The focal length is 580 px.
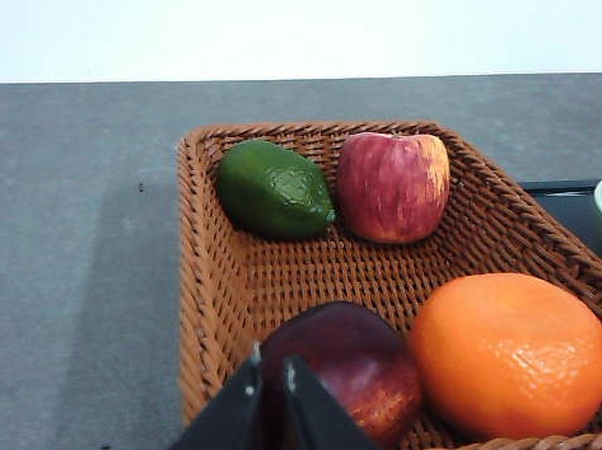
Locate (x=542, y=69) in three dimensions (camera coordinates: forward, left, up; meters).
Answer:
(0.791, -0.321, 0.207)

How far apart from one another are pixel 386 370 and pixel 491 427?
4.8cm

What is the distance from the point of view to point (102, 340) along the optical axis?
307 mm

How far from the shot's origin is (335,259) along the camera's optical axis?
0.364 meters

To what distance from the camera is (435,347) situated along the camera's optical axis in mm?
231

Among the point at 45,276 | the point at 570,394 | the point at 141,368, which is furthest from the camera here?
the point at 45,276

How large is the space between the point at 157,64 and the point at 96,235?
14.11 inches

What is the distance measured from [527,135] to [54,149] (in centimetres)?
45.9

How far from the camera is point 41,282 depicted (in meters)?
0.346

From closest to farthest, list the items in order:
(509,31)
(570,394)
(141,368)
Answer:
1. (570,394)
2. (141,368)
3. (509,31)

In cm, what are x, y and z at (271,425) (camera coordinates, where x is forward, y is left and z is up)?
(20.2, 1.0, -7.1)

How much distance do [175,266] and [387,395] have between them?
20.1 centimetres

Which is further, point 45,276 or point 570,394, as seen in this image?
point 45,276

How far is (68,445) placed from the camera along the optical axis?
0.249 metres

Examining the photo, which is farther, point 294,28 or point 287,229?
point 294,28

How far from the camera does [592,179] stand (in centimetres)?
50.0

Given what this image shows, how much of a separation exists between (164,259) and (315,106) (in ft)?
1.098

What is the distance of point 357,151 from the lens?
0.354m

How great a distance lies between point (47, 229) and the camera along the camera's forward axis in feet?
1.312

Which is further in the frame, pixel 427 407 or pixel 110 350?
pixel 110 350

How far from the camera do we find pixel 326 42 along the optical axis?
2.350 feet

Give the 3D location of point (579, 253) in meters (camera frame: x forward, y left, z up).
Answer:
(0.286, -0.134, -0.014)

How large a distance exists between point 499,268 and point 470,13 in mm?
508
